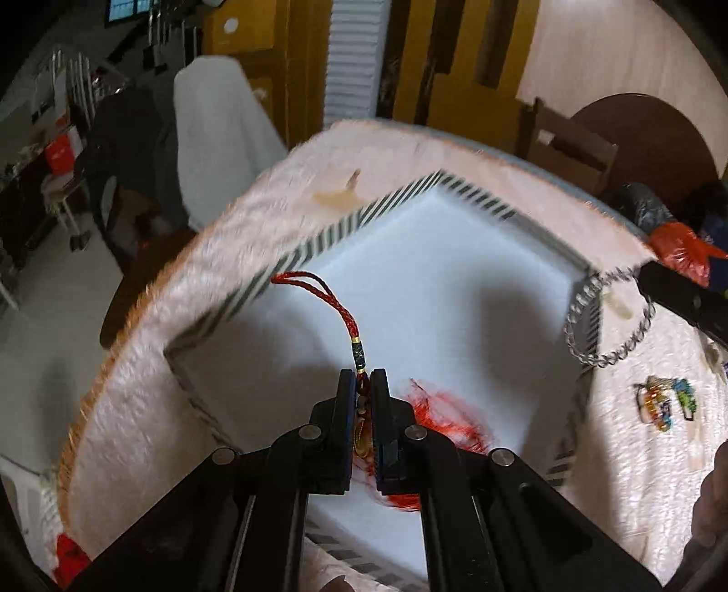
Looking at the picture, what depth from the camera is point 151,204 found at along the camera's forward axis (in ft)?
2.009

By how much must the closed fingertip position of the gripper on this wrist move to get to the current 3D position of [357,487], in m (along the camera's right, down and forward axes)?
(-0.004, 0.066, 0.002)

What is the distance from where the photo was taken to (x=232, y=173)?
64.9 cm

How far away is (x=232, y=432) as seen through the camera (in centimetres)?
14.1

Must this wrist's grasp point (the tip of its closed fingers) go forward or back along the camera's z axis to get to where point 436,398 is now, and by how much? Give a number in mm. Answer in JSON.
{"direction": "forward", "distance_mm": 40}

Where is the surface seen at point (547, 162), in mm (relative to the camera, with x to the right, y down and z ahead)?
(624, -488, 711)

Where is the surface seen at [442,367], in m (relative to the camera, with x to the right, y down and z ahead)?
(0.054, 0.042, 0.184)

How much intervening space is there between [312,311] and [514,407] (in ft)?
0.533

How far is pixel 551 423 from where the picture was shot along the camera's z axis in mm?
160

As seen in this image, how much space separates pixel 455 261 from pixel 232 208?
0.791 feet

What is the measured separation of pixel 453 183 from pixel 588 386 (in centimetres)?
25.7

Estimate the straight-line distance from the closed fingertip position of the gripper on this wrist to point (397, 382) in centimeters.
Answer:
5.0

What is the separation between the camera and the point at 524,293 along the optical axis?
23.8 centimetres

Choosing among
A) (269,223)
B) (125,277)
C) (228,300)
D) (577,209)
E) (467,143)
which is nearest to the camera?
(228,300)

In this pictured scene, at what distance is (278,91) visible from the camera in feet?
2.520

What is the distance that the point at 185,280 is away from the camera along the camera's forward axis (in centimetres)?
20.7

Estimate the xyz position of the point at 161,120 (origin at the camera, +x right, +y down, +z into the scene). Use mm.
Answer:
(-530, -483, 461)

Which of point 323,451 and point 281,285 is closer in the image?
point 323,451

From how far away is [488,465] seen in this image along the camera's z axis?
6.1cm

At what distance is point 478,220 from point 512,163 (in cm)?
31.8

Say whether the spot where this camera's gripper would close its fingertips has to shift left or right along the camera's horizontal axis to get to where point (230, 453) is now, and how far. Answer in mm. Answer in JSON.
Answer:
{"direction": "left", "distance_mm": 35}

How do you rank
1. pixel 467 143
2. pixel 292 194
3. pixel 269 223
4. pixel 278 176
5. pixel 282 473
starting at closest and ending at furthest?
pixel 282 473
pixel 269 223
pixel 292 194
pixel 278 176
pixel 467 143

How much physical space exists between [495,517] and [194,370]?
0.179 m

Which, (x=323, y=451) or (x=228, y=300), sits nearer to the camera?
(x=323, y=451)

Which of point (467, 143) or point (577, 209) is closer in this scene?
point (577, 209)

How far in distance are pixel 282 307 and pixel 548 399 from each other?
8.45 inches

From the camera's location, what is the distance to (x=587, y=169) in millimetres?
672
